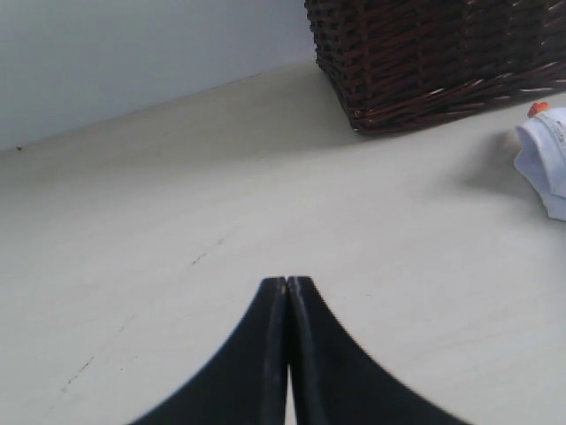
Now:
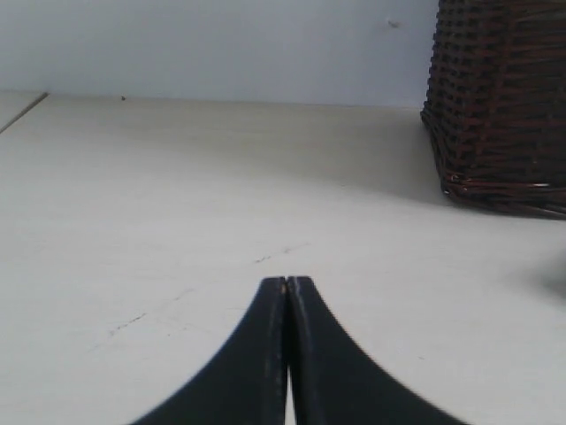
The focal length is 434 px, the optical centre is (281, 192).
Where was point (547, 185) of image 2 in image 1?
[442, 89]
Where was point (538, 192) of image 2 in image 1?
[436, 99]
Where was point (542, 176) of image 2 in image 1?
[434, 83]
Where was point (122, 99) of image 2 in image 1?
[19, 149]
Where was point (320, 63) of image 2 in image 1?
[203, 45]
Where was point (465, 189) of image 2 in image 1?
[371, 121]
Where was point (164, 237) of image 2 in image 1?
[94, 274]
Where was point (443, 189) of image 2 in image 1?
[353, 127]
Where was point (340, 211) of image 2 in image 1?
[263, 183]
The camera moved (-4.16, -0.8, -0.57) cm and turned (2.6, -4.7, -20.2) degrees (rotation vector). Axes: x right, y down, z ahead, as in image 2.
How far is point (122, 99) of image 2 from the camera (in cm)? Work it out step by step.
Match in image 1: (19, 149)
Lens distortion: small
Without the rotation = (19, 149) rotated by (-2.6, 4.7, 20.2) degrees = (92, 92)
Disparity in x = 92 - 122 = -30 px
Pixels from centre = 92 - 281 = -189 px
Depth = (focal length * move right - pixels from centre * move ahead) / disparity = (434 * (-4.16) - (-189) * (-0.57)) / (-30) = (-1805.44 - 107.73) / (-30) = -1913.17 / (-30) = 63.8 cm
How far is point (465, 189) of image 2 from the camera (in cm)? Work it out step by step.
Match in image 1: (371, 121)
Lens distortion: small
Without the rotation = (371, 121) rotated by (-2.6, 4.7, 20.2) degrees = (424, 182)
Disparity in x = 424 - 465 = -41 px
Pixels from centre = 424 - 281 = 143 px
Depth = (focal length * move right - pixels from centre * move ahead) / disparity = (434 * (-4.16) - 143 * (-0.57)) / (-41) = (-1805.44 - (-81.51)) / (-41) = -1723.93 / (-41) = 42.0 cm
